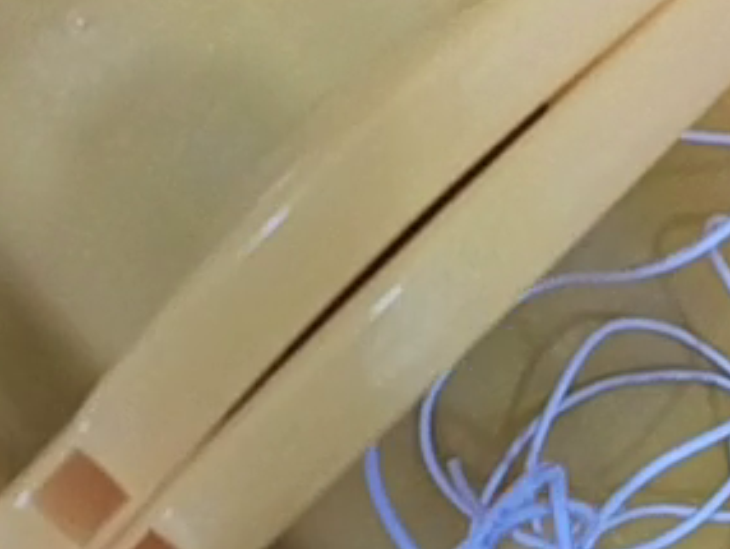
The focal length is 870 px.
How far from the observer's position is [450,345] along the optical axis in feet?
0.247

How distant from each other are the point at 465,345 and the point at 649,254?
0.095 meters

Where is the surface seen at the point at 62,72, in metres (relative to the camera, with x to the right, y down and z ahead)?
(-0.053, -0.036, 0.144)

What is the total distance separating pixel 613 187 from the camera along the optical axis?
0.254ft

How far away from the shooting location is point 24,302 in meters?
0.144

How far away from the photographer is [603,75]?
0.254ft

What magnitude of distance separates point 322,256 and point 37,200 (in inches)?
3.47

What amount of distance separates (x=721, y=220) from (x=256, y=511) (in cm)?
12.2

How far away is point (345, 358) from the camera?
7.4 cm

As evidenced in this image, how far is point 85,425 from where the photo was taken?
0.237 feet

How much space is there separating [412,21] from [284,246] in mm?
90

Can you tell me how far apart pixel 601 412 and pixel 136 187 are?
94 millimetres

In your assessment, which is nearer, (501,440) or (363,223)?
(363,223)

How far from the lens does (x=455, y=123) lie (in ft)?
0.252

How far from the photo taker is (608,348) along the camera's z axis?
0.158 m

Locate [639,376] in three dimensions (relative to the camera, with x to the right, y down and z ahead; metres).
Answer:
(0.052, 0.019, 0.158)

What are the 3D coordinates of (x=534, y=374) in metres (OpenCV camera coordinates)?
(0.031, 0.018, 0.156)

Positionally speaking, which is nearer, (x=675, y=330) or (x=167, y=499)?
(x=167, y=499)

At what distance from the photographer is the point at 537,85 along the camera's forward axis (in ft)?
0.254

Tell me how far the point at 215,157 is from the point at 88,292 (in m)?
0.032

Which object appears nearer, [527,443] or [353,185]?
[353,185]
